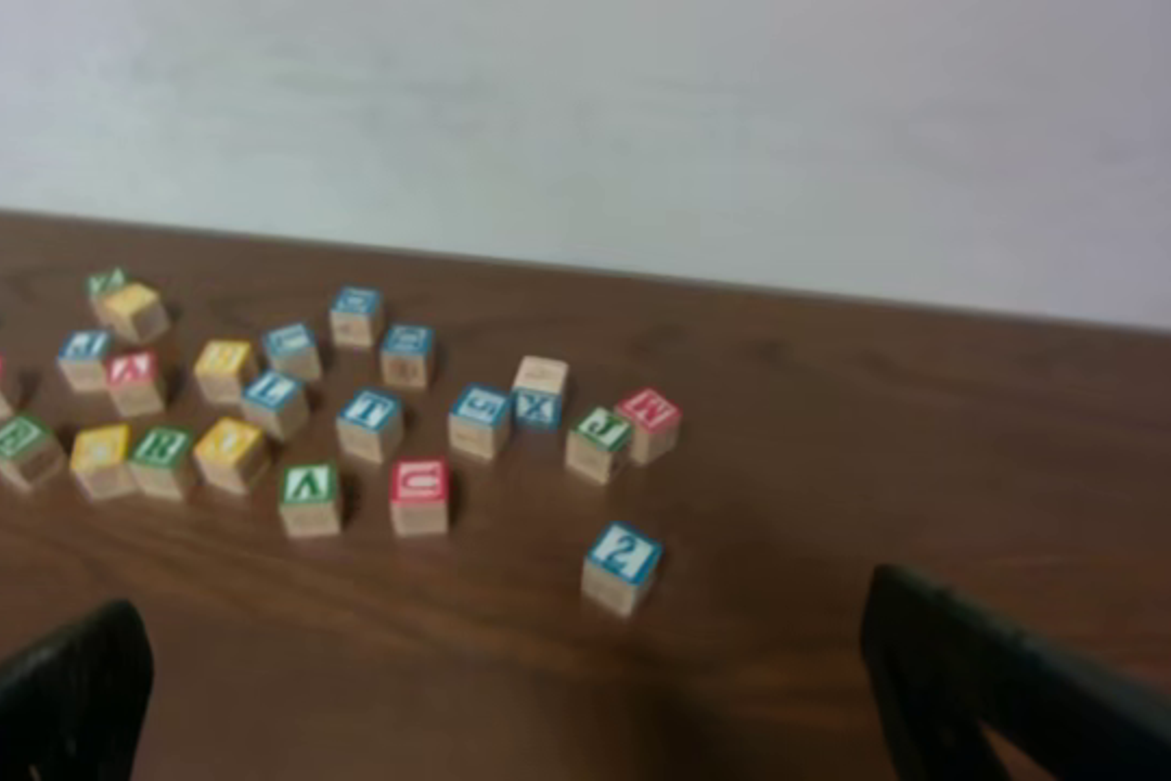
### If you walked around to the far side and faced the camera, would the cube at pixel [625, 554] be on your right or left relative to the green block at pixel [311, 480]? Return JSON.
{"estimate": "left"}

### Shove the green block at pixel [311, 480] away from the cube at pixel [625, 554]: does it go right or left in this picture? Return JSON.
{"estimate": "left"}

